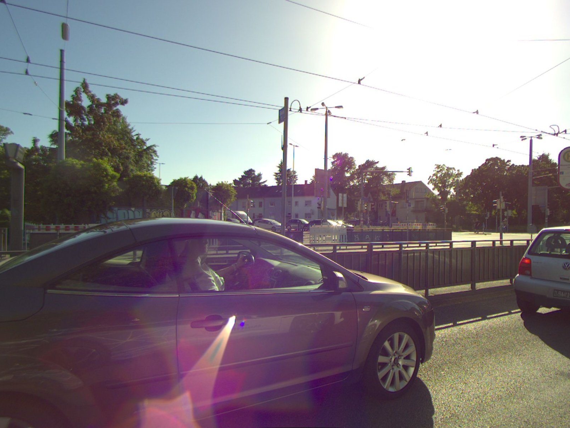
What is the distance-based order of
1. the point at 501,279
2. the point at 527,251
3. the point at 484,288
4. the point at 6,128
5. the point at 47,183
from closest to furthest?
the point at 527,251 < the point at 484,288 < the point at 501,279 < the point at 47,183 < the point at 6,128

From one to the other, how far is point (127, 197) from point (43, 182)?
430 cm

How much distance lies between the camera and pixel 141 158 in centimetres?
4795

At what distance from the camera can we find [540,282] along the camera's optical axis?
5142mm

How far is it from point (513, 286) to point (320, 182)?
29.9 meters

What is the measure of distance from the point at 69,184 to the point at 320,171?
21.7 m

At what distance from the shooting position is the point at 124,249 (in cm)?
218

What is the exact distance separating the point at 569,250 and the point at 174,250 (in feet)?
18.7

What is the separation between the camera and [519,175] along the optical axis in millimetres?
59073

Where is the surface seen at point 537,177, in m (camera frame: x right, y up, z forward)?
(42.53, 5.91, 56.96)

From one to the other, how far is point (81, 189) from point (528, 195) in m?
52.5

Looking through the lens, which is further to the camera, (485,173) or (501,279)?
(485,173)

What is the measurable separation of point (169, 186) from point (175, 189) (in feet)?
11.6

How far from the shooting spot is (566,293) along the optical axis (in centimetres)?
482

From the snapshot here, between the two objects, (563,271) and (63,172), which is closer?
(563,271)

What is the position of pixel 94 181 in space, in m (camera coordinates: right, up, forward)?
(-10.75, 1.76, 20.43)

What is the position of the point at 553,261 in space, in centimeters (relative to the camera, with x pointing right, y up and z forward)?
(403, -68, 506)

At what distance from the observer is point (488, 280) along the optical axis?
303 inches

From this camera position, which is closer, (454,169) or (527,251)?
(527,251)

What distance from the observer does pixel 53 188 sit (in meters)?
19.6

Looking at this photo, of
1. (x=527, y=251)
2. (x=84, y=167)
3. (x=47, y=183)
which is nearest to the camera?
(x=527, y=251)

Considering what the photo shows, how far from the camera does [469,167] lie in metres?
67.8

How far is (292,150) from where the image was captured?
2118 inches
